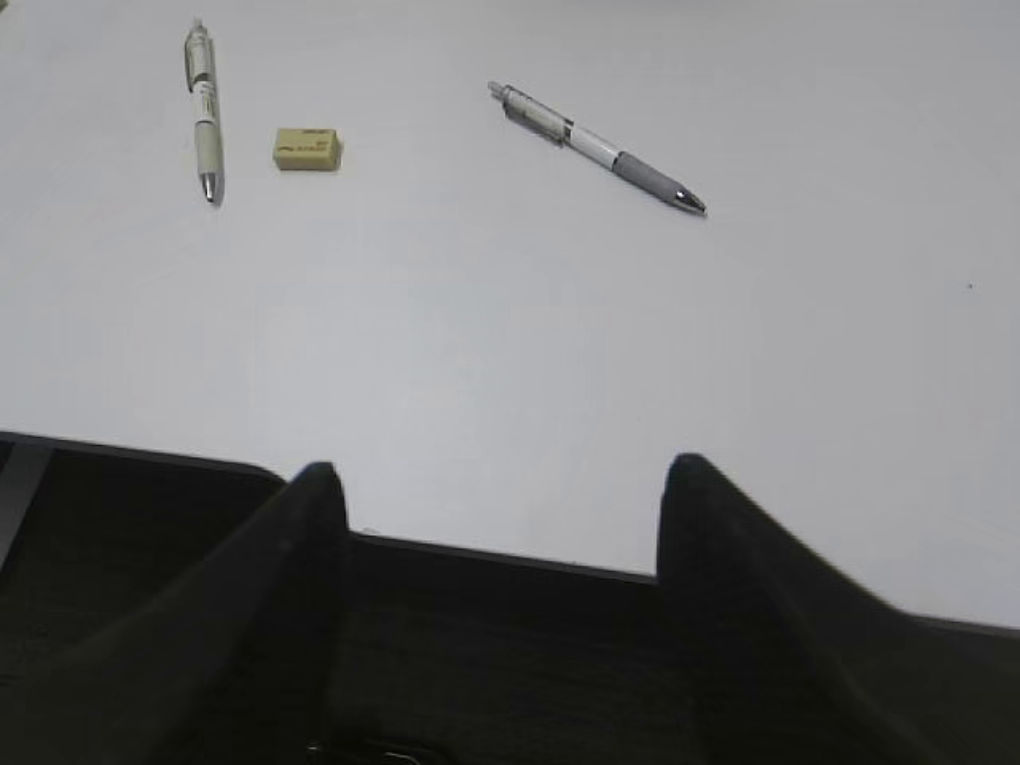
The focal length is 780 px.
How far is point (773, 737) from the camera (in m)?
0.077
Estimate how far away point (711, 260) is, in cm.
39.1
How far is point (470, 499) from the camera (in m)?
0.343
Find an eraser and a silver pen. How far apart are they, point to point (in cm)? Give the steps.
Eraser: pixel (303, 150), depth ≈ 42.9 cm
Silver pen: pixel (521, 107), depth ≈ 43.7 cm
Gap across the image ≈ 12.2 cm
Depth gap = 43.7 - 42.9 = 0.8 cm
Total distance = √(gap across the image² + depth gap²) = √(12.2² + 0.8²) = 12.2 cm
